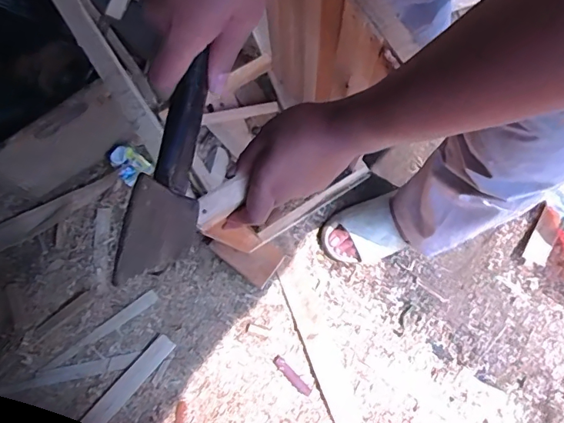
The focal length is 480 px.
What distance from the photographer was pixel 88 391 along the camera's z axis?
91.5 cm

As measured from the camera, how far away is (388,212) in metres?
1.010

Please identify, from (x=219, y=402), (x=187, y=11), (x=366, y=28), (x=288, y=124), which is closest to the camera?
(x=187, y=11)

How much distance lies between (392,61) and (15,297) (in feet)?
2.787

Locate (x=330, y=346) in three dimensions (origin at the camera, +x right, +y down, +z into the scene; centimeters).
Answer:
(10.3, 28.8, 101.9)

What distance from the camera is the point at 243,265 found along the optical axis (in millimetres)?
1005

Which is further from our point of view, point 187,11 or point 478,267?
point 478,267

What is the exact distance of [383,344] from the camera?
3.459 feet

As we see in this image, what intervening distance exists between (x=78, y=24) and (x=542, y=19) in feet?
1.455

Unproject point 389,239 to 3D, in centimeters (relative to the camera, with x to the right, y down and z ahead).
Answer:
(23.2, 6.0, 102.7)

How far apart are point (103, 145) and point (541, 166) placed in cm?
83.6

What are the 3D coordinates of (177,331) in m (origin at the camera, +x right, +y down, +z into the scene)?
(-0.213, 0.244, 0.972)

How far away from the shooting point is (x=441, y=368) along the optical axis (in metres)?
1.100

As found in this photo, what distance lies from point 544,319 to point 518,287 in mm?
108

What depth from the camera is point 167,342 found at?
3.155 ft

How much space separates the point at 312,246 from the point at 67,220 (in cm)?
52.6

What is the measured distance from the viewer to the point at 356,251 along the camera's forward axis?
1.049 metres

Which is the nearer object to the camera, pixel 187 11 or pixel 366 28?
pixel 187 11

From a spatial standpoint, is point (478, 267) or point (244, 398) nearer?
point (244, 398)

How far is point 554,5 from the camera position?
0.951 feet

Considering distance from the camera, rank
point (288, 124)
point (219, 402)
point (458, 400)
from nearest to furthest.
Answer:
point (288, 124)
point (219, 402)
point (458, 400)

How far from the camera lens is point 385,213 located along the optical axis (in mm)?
1012

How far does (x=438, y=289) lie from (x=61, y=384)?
2.682 ft
